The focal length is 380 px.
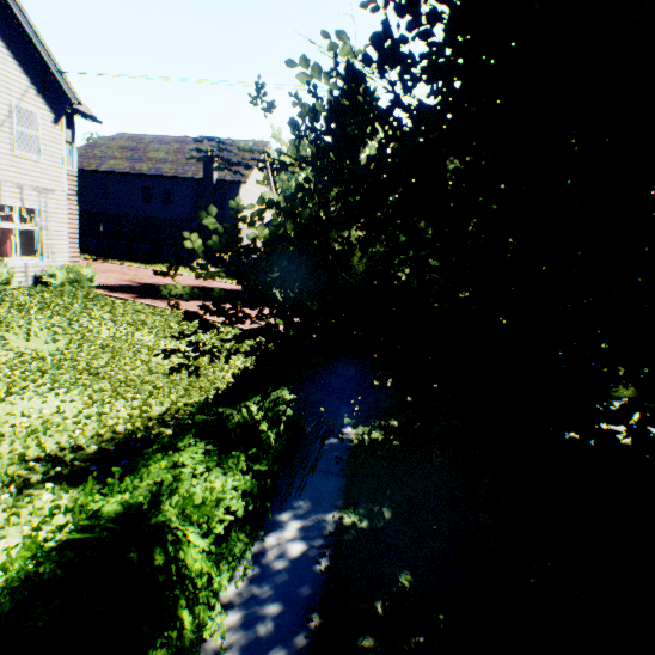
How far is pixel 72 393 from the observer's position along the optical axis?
7537 millimetres

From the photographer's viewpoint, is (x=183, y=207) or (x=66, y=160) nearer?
(x=66, y=160)

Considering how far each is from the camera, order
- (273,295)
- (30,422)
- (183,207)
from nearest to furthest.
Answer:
(273,295)
(30,422)
(183,207)

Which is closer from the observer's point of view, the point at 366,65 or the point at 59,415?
the point at 366,65

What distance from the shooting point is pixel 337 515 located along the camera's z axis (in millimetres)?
5710

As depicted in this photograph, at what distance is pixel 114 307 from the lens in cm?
1350

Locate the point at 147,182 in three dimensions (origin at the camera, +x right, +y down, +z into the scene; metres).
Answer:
(-15.56, -12.51, 32.33)

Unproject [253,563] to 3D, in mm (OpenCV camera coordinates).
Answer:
(-917, 2909, 4671)

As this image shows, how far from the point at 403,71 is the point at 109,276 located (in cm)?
2238

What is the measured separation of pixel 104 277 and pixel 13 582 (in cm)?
2028

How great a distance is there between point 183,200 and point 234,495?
33.2 metres

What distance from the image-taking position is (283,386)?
18.9 ft

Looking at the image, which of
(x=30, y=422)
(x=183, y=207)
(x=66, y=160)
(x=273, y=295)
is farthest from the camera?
(x=183, y=207)

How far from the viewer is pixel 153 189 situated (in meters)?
32.4

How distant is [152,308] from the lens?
14.7m

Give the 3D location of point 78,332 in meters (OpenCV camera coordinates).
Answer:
(-7.14, 0.15, 10.63)

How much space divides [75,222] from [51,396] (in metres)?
11.6

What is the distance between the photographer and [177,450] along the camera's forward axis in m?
4.30

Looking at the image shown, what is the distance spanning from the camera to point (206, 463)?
3727mm

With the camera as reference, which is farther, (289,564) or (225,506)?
(289,564)

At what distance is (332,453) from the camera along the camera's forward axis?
7.42 m

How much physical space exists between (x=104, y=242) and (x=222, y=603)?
33.2 meters

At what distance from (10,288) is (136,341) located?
17.3ft
